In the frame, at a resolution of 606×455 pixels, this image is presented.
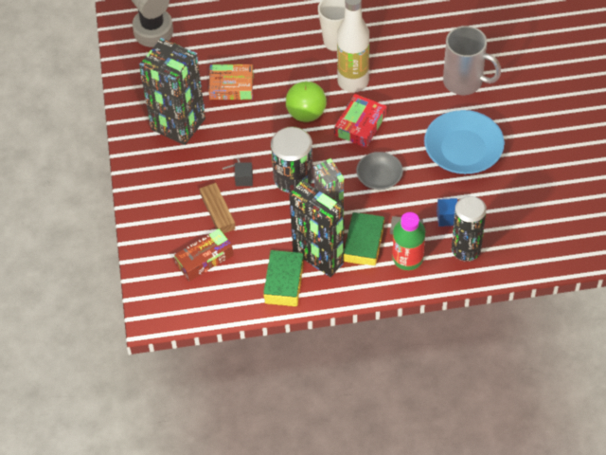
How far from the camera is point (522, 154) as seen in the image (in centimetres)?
275.3

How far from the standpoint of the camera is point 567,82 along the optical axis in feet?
9.333

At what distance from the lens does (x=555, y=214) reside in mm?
2677

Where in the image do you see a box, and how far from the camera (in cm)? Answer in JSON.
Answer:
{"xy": [360, 120], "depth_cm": 277.2}

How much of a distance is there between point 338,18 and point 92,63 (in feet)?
3.418

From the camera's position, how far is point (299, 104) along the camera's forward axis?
275.8 centimetres

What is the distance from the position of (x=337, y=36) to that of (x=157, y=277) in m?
0.561

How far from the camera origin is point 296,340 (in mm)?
3283

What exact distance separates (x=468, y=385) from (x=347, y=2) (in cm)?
96.6

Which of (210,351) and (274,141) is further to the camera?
(210,351)

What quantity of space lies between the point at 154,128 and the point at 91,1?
1.169 metres

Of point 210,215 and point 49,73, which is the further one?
point 49,73

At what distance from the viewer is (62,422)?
3189mm

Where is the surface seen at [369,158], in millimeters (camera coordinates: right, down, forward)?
(124, -127, 2742)

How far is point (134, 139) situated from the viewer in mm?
2798

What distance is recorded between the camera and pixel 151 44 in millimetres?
2912

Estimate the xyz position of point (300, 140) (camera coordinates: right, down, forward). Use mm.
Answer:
(-4, -155, 2648)
